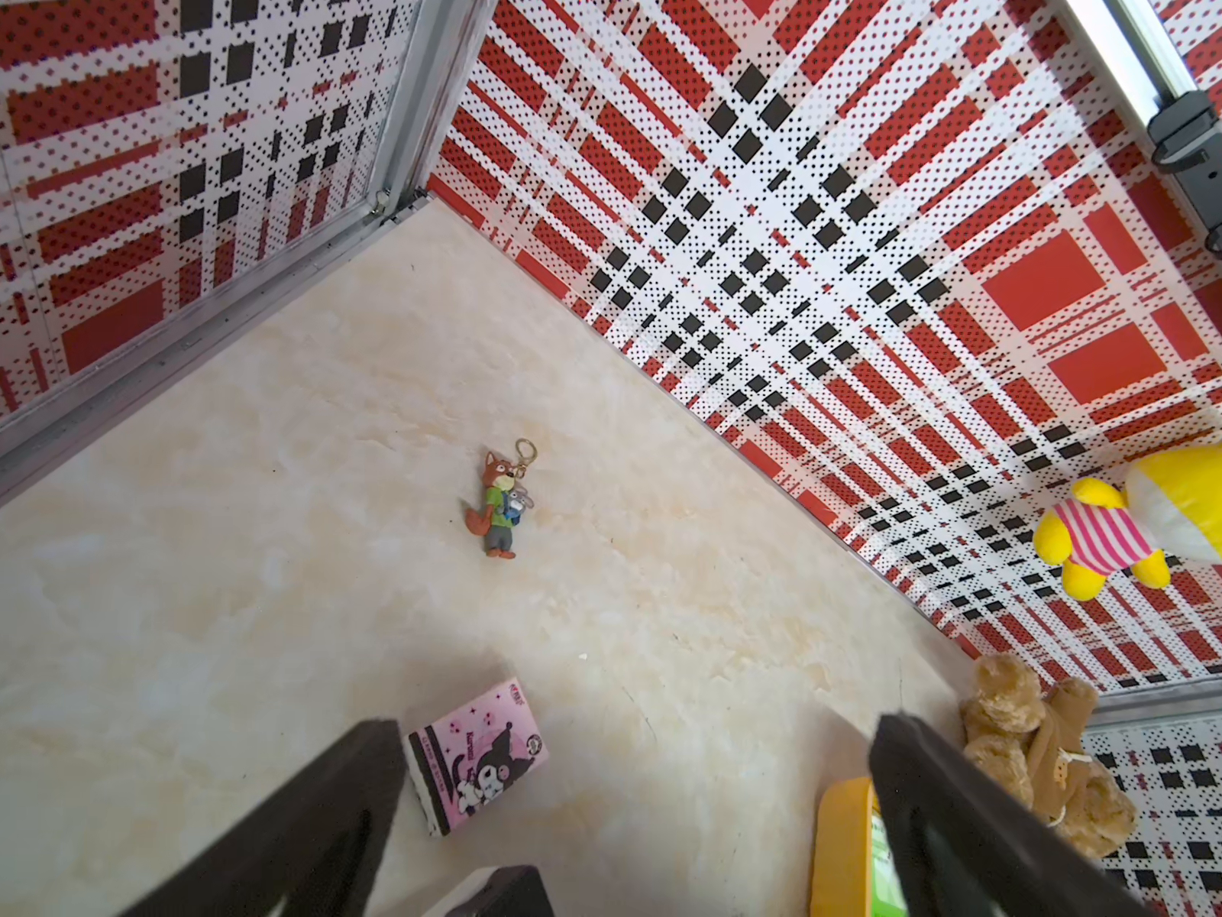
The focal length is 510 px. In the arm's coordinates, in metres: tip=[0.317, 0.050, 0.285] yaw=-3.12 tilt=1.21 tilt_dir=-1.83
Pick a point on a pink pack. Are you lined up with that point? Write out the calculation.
Pink pack: at (472, 753)
Spot straight below the gripper: (326, 828)
Gap right in the picture ≈ 0.062 m
Gap up in the picture ≈ 0.035 m
Picture right, in the arm's axes = (cos(yaw), sin(yaw)) = (cos(-3.12), sin(-3.12)) = (-1.000, -0.022)
Picture up, in the arm's axes = (-sin(yaw), cos(yaw)) = (0.022, -1.000)
Move = gap right × picture right + gap up × picture up = 0.062 × (-1.000, -0.022) + 0.035 × (0.022, -1.000) = (-0.061, -0.036) m
Goal = tip + move = (0.317, 0.050) + (-0.061, -0.036) = (0.256, 0.014) m
Distance to move = √((-0.061)² + (-0.036)²) = 0.071 m
Lined up (within 0.02 m)? 0.071 ≥ 0.02, so no
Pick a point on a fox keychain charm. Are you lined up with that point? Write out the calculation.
Fox keychain charm: at (493, 523)
Spot straight below the gripper: (326, 828)
Gap right in the picture ≈ 0.053 m
Gap up in the picture ≈ 0.181 m
Picture right, in the arm's axes = (cos(yaw), sin(yaw)) = (cos(-3.12), sin(-3.12)) = (-1.000, -0.022)
Picture up, in the arm's axes = (-sin(yaw), cos(yaw)) = (0.022, -1.000)
Move = gap right × picture right + gap up × picture up = 0.053 × (-1.000, -0.022) + 0.181 × (0.022, -1.000) = (-0.049, -0.182) m
Goal = tip + move = (0.317, 0.050) + (-0.049, -0.182) = (0.268, -0.132) m
Distance to move = √((-0.049)² + (-0.182)²) = 0.188 m
Lined up (within 0.02 m)? 0.188 ≥ 0.02, so no
